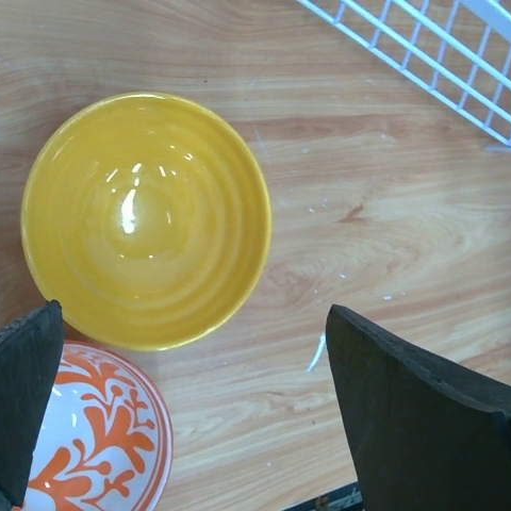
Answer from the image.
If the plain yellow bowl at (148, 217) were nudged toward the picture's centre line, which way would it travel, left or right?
right
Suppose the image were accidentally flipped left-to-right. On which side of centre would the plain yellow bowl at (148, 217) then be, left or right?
right
